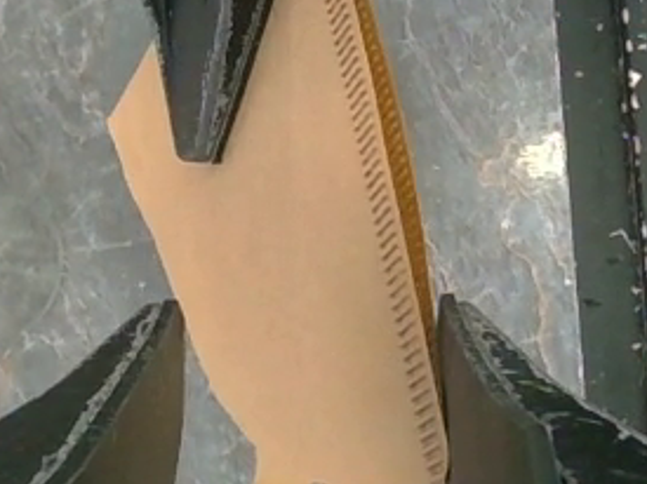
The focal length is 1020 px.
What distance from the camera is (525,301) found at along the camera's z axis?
490 mm

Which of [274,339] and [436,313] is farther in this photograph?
[274,339]

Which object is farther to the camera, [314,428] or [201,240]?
[201,240]

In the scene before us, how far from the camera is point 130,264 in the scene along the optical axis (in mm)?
532

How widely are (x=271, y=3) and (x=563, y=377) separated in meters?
0.34

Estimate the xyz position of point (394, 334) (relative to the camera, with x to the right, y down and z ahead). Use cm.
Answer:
(1.1, 1.4, 15.5)

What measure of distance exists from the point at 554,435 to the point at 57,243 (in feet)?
1.57

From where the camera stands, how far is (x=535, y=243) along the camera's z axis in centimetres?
49.3

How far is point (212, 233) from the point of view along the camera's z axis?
0.21 meters

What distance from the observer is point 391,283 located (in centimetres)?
15.4

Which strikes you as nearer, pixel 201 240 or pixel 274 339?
pixel 274 339

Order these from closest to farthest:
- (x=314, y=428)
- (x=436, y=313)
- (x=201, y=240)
(x=436, y=313) < (x=314, y=428) < (x=201, y=240)

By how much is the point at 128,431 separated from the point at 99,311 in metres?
0.45

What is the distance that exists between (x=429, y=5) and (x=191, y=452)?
0.26 m

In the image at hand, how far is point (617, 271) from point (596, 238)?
0.061ft

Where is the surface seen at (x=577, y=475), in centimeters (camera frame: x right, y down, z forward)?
(2.1, 1.9, 8.4)

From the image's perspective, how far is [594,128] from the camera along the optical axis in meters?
0.50

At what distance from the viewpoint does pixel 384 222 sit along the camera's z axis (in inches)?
6.08

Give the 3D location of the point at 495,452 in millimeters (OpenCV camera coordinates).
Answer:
(16, 20, 99)

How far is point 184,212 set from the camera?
0.22 meters

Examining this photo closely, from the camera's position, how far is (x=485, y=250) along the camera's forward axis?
1.630ft

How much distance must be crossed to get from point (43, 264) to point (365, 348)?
409 mm

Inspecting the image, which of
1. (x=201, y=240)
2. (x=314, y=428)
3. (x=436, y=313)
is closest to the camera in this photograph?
(x=436, y=313)
